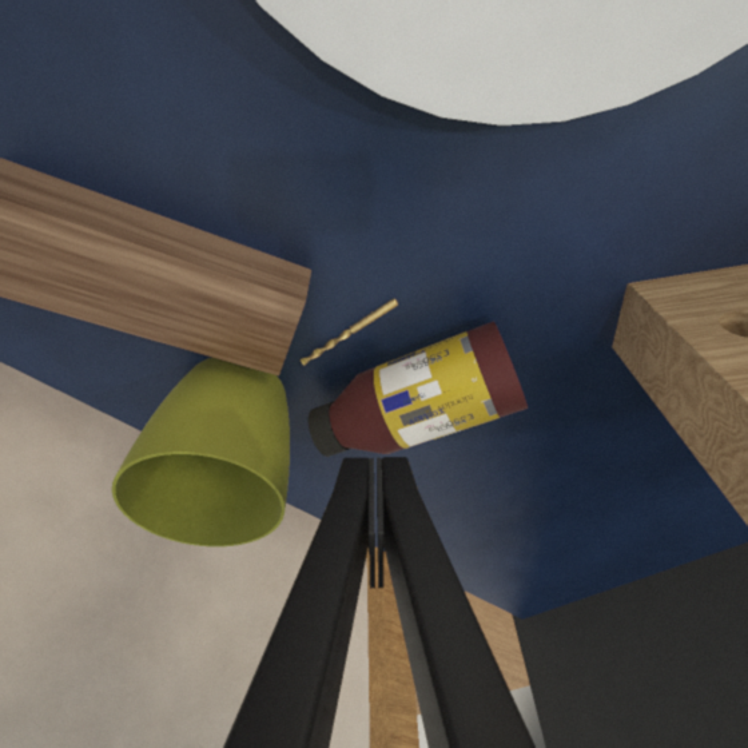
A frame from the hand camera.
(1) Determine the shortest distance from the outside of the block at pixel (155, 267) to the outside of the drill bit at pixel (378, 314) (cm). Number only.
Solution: 1.4
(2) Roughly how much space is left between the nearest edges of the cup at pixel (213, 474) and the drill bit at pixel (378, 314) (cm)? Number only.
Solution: 1.9
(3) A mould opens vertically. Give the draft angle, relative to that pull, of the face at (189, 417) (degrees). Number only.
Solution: 3
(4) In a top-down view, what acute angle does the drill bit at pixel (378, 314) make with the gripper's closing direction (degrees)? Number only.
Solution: 36
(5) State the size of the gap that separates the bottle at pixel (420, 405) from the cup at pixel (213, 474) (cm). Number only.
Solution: 1.1
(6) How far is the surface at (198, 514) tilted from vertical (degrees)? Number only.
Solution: 3
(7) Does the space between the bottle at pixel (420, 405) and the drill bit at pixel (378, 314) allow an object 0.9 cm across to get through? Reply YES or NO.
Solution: YES
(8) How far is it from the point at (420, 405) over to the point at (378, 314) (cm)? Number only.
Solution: 5.3
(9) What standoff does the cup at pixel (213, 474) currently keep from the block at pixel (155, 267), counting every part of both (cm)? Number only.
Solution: 1.4
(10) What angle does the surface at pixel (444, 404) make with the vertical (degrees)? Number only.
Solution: 65
